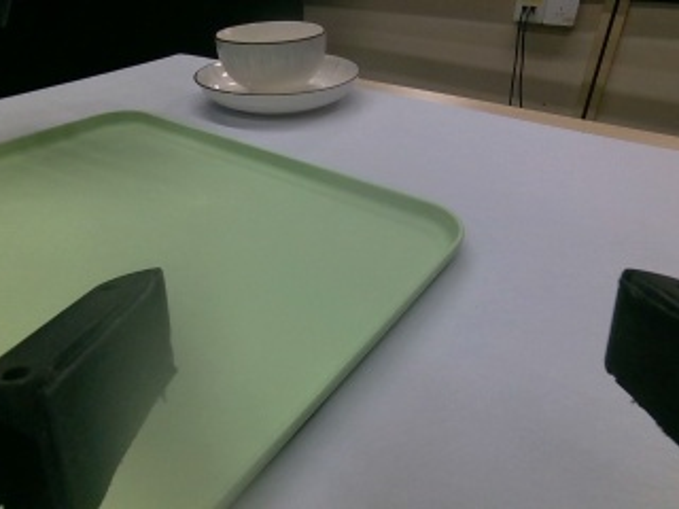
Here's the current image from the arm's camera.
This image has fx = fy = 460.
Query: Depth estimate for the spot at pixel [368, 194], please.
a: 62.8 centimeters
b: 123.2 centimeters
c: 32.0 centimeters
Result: c
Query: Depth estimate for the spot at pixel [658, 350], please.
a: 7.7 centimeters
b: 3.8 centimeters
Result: a
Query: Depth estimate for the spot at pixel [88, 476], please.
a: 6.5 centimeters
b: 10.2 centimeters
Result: a
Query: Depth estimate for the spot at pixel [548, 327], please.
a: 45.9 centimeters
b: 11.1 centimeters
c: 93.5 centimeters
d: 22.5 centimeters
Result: d
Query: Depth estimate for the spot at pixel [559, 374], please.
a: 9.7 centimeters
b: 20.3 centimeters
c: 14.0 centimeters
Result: b
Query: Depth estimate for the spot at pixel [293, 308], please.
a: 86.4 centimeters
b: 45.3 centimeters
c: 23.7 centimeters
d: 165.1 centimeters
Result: c
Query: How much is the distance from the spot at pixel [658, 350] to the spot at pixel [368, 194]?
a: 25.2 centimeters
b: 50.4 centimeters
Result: a
